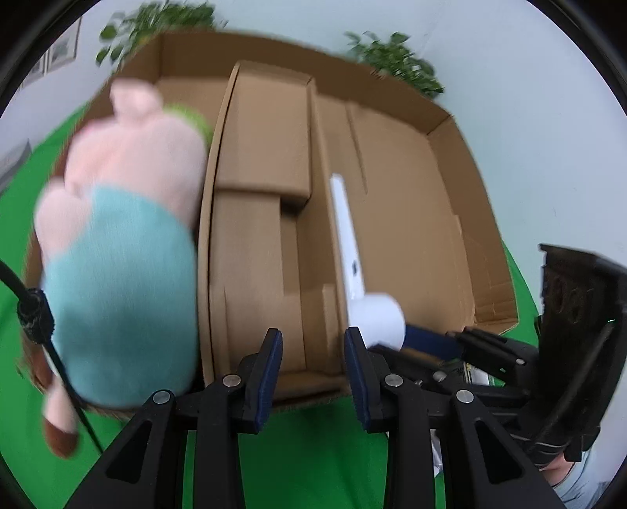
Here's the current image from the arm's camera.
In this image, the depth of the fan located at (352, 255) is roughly 16.8 centimeters.
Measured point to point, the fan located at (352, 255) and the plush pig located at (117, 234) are 14.3 centimeters apart.
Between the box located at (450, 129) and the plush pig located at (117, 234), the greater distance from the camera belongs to the box.
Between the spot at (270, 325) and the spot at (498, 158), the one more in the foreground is the spot at (270, 325).
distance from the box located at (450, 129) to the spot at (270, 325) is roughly 39.5 centimeters
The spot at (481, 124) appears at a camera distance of 54.7 centimeters.
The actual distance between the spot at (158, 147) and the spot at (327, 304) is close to 12.1 centimeters.
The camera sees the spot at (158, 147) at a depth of 8.7 centimeters.
